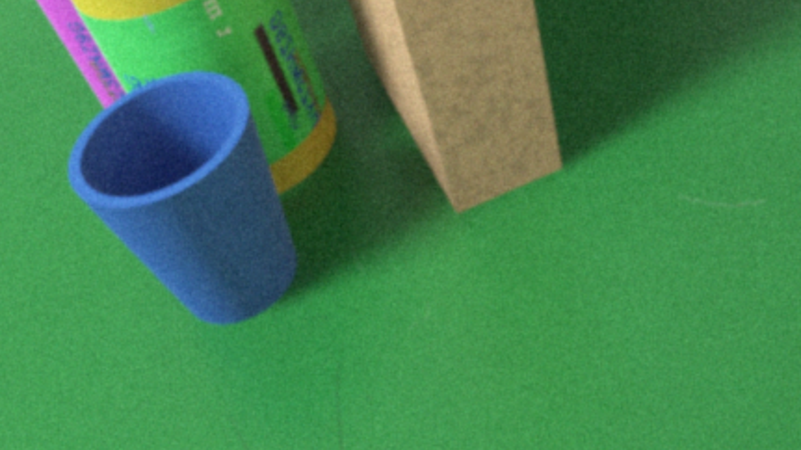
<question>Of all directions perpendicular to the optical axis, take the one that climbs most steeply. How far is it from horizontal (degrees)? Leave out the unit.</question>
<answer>43</answer>
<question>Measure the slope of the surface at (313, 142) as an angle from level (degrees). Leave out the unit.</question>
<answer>90</answer>
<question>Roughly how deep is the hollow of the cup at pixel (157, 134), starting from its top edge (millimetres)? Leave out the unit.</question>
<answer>64</answer>
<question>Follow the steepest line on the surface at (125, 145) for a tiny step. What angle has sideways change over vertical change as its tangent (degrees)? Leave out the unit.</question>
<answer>6</answer>
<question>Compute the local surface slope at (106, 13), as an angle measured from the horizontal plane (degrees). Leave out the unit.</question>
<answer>90</answer>
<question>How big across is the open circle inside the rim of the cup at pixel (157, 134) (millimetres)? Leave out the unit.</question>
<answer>51</answer>
